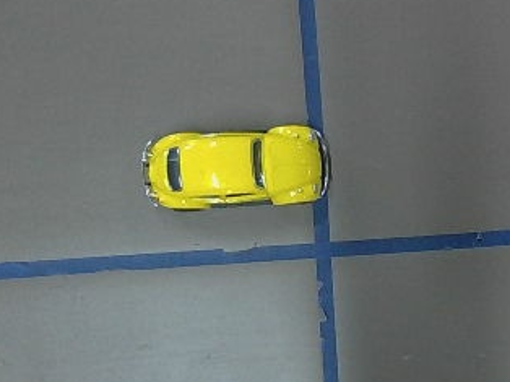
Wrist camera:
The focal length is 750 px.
Q: Estimate the car's real width, not how big it looks in the image. Use mm.
A: 43 mm.
Q: Measure longest side of the car. Use mm.
A: 111 mm.
